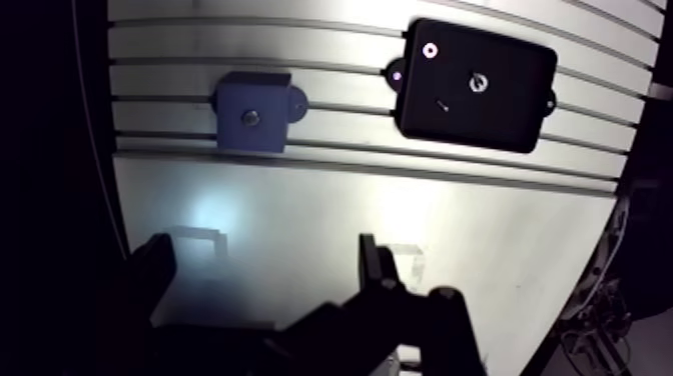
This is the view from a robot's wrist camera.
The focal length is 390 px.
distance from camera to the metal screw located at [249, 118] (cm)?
roughly 39.1 cm
